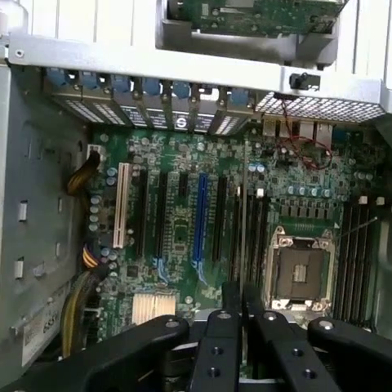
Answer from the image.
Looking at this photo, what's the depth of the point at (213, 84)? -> 19 centimeters
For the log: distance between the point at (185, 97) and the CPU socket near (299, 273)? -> 23 centimeters
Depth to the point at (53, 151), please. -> 26 centimeters
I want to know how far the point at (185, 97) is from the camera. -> 23 centimeters
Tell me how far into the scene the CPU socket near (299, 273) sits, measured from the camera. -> 35 centimeters
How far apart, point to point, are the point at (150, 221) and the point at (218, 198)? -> 8 centimeters
